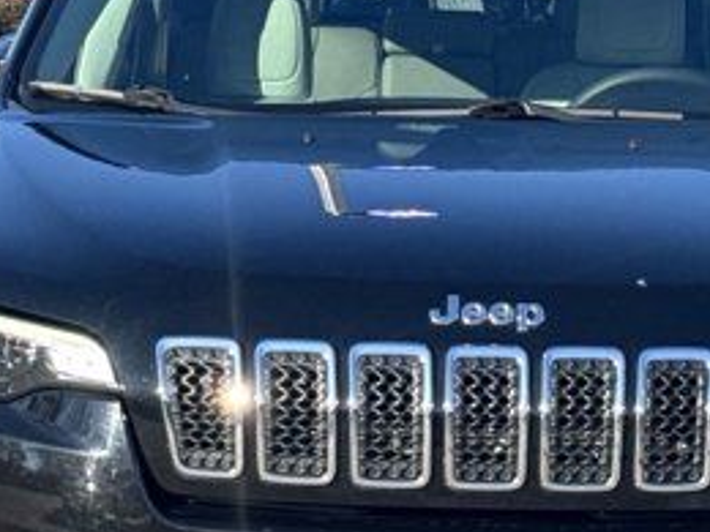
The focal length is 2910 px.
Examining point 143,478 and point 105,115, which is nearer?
point 143,478

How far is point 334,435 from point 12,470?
19.3 inches

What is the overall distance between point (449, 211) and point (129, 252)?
1.78 feet

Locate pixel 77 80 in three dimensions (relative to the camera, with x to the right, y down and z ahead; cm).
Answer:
(-54, -36, 573)

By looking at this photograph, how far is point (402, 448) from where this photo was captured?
4.26 metres

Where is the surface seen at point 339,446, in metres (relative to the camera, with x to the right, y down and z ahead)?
(-0.02, 0.26, 4.26)

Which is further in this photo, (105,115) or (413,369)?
(105,115)

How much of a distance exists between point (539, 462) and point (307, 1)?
1.90 meters

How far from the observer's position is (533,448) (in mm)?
4265

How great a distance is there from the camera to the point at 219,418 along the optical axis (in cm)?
430

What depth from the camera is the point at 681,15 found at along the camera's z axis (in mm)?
6028

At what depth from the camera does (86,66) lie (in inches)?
227

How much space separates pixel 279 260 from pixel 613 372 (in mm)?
556

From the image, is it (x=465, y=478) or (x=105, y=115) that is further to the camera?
(x=105, y=115)

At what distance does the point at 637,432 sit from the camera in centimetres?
428

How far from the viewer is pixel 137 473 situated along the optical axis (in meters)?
4.29

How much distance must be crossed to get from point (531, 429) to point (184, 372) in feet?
1.71

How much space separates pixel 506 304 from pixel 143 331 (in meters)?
0.55

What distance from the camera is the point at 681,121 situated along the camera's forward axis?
18.5 ft

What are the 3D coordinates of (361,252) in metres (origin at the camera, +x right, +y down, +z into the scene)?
(0.01, -0.02, 4.51)

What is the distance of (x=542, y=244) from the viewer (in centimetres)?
459
